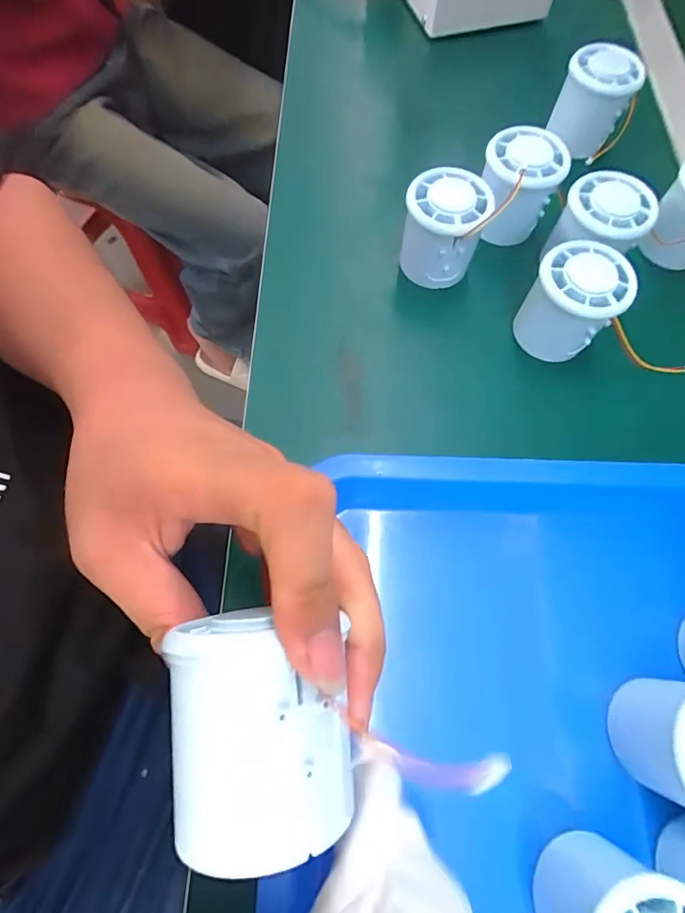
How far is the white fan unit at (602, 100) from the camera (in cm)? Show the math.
Opposite edges: (637, 55), (570, 155)
True span: about 10.1 cm
Span in the image = sqrt((637 - 570)^2 + (155 - 55)^2) = 120 px
Focal length: about 450 px
Depth = focal length * true span / span in the image = 450 * 10.1 / 120 = 37.9 cm
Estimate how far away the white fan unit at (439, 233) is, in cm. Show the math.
Opposite edges: (445, 166), (445, 289)
True span: about 8.6 cm
Span in the image = 289 - 166 = 123 px
Depth = focal length * true span / span in the image = 450 * 8.6 / 123 = 31.5 cm
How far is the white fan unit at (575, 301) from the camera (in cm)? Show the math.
Opposite edges: (519, 347), (621, 254)
True span: about 9.2 cm
Span in the image = sqrt((621 - 519)^2 + (347 - 254)^2) = 138 px
Depth = focal length * true span / span in the image = 450 * 9.2 / 138 = 30.0 cm
